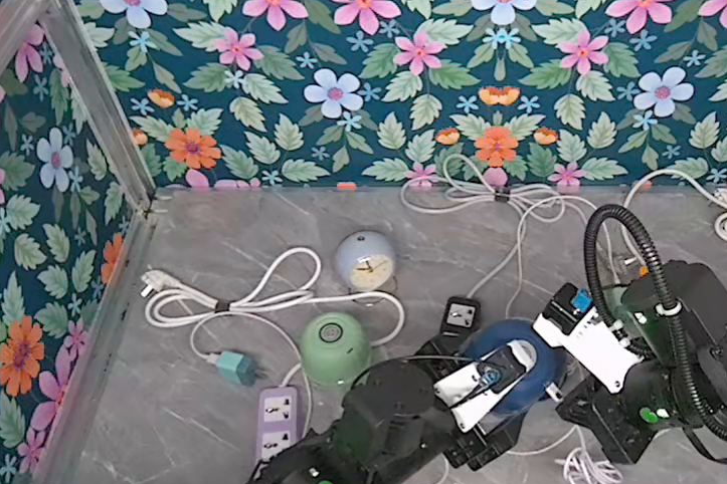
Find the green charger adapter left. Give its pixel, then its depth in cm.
(238, 369), 97.6 cm
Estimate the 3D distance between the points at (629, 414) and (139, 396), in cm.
70.0
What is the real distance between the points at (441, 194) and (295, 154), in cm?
24.9
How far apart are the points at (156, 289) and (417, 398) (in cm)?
64.7
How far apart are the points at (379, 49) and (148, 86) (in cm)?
35.7
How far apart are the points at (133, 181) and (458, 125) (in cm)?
54.6
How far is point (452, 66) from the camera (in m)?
1.08
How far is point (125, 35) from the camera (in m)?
1.03
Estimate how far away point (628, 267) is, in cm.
110.8
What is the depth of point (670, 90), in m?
1.12
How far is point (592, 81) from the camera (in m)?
1.11
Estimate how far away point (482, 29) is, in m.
1.04
